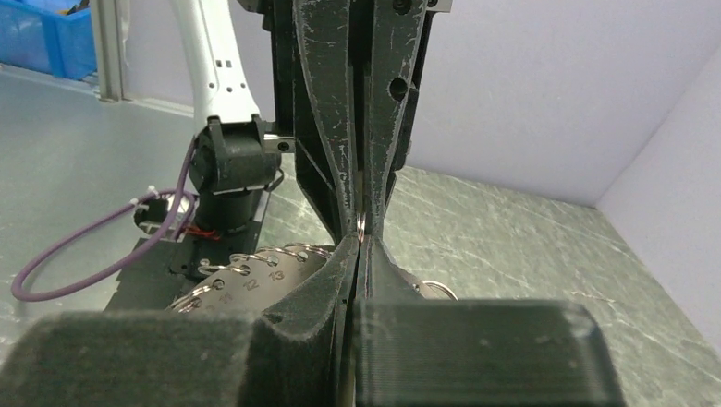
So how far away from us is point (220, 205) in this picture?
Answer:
Roughly 47.6 centimeters
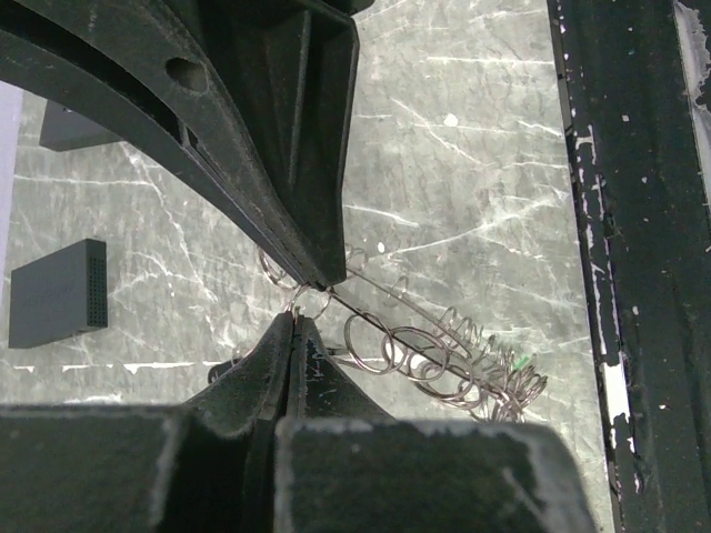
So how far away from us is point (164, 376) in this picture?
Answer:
Roughly 45.5 centimeters
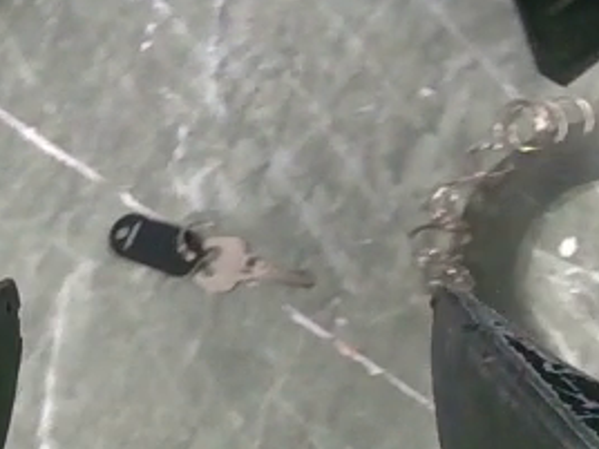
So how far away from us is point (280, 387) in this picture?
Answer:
Roughly 40.0 centimeters
